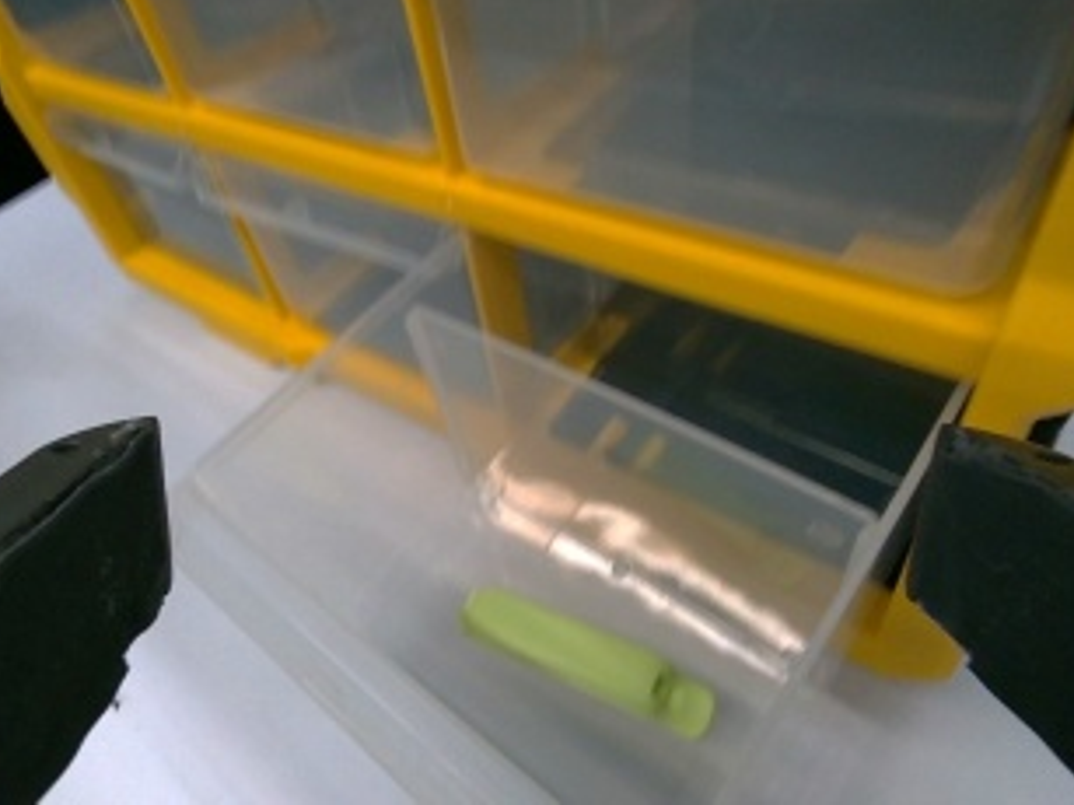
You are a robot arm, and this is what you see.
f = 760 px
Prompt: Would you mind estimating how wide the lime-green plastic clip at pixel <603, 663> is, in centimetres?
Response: Close to 1.5 cm.

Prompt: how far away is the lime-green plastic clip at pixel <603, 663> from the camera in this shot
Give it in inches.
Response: Looks like 7.3 in.

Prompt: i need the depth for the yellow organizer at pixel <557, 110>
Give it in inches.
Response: 6.1 in or so.

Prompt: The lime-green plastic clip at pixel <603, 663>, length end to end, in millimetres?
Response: Somewhere around 65 mm.

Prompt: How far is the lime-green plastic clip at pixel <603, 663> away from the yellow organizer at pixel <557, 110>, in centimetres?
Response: It comes to 12.9 cm.

